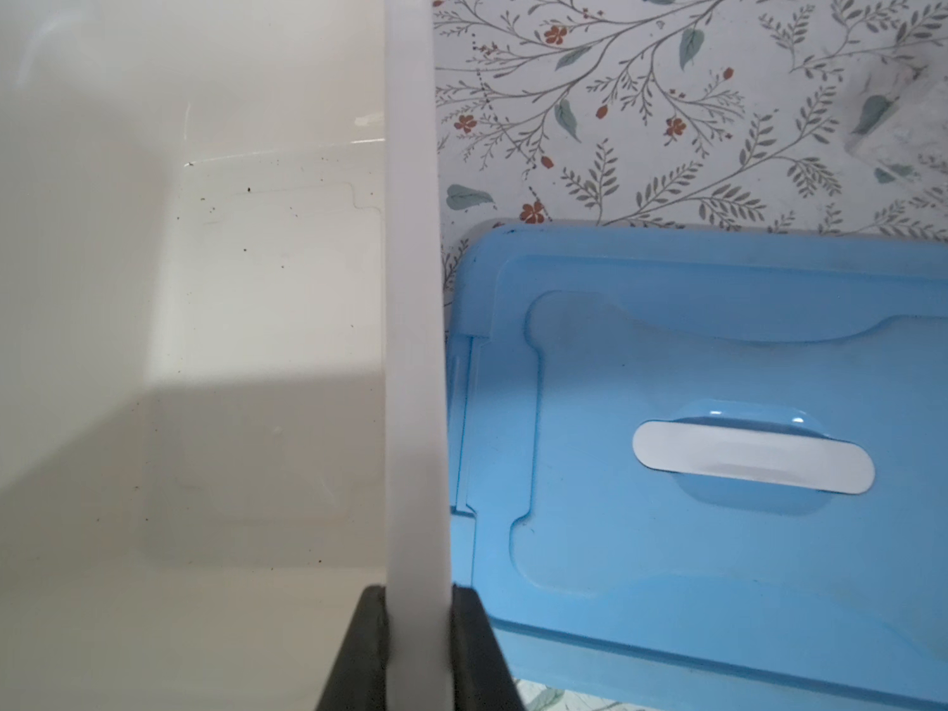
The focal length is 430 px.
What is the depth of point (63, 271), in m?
0.23
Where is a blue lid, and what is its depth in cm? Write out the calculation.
Location: (866, 344)
Endpoints: (734, 673), (754, 235)
Apparent size = √((754 - 734)² + (673 - 235)²) = 438 px
Actual size ≈ 22.9 cm
Distance from the camera = focal length · actual size / apparent size = 430 · 22.9 / 438 = 22.5 cm
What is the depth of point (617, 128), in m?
0.29
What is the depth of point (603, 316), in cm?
25.2
